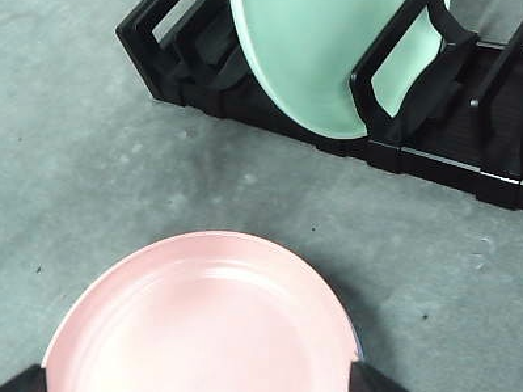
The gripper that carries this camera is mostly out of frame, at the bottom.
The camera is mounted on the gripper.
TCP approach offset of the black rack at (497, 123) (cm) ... 26.4
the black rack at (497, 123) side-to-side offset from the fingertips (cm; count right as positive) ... 18.6
